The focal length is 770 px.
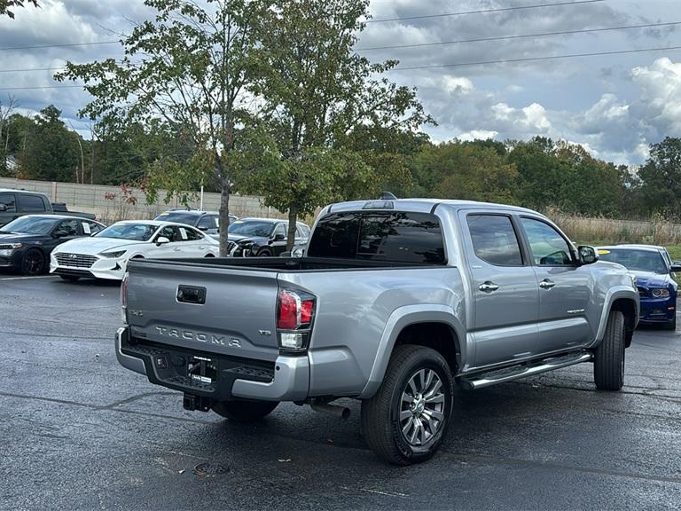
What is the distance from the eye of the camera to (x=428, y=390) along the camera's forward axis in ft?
18.4

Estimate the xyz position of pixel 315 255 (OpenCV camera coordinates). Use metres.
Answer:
(-0.23, 0.00, 7.11)

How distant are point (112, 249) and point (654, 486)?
13.9m

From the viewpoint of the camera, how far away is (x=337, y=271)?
16.5 feet

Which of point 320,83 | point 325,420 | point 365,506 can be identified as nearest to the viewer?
point 365,506

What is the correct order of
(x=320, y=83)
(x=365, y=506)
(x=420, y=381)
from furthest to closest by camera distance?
1. (x=320, y=83)
2. (x=420, y=381)
3. (x=365, y=506)

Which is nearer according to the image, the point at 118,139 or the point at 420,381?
the point at 420,381

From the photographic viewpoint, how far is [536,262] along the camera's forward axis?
6.89 meters

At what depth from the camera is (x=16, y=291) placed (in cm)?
1516

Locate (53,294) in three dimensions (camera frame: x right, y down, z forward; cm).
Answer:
(-550, 74, 1512)

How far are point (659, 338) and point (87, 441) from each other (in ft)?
31.0

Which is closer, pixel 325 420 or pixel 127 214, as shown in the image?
pixel 325 420

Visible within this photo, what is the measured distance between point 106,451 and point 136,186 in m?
13.3

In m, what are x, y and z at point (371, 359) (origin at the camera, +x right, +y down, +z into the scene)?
(0.20, 0.69, 5.09)

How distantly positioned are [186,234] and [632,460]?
15.0m

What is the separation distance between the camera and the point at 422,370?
217 inches

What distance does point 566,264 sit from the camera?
7226 millimetres

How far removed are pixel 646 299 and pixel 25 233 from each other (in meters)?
13.8

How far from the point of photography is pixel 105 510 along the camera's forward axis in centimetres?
450

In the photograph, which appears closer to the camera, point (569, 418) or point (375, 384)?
point (375, 384)

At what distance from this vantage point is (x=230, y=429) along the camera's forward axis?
624cm

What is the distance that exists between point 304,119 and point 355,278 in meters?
14.1

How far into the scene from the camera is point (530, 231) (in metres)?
7.04
